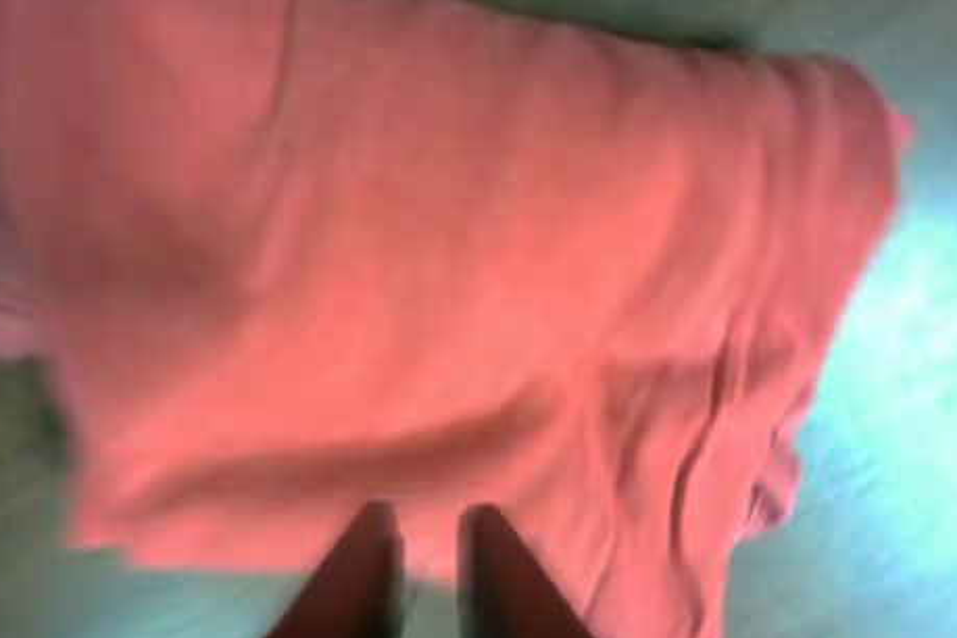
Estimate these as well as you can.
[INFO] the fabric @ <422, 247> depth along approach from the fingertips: 7 centimeters.
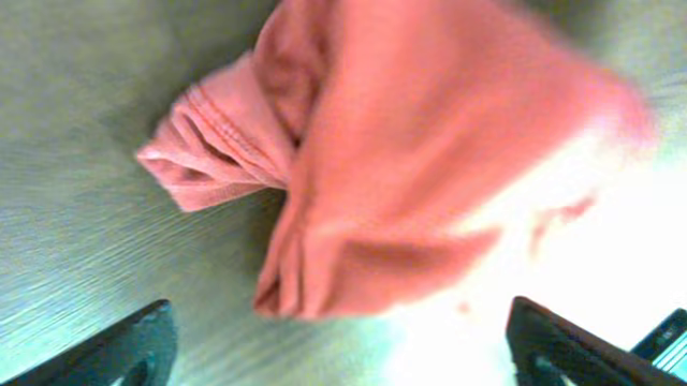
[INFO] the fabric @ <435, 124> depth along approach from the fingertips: 9 centimeters.
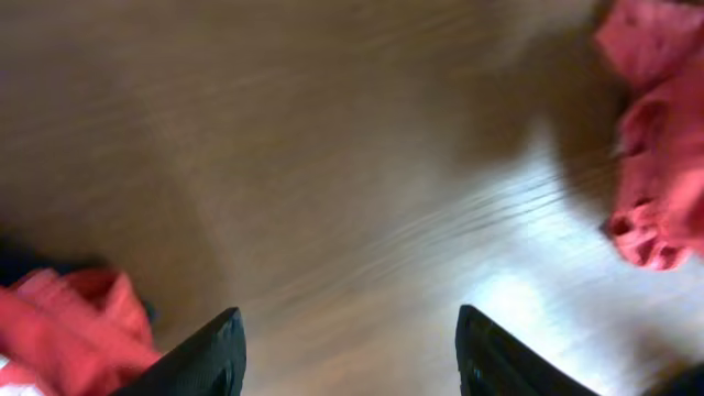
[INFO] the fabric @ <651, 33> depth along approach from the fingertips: 28 centimeters.
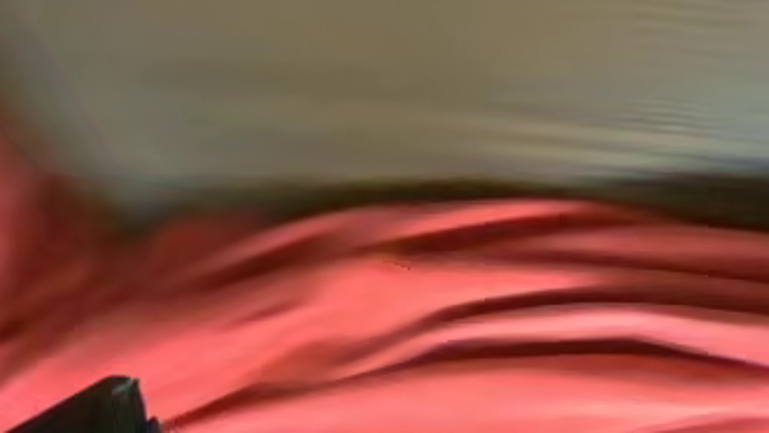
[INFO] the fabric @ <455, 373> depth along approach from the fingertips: 11 centimeters.
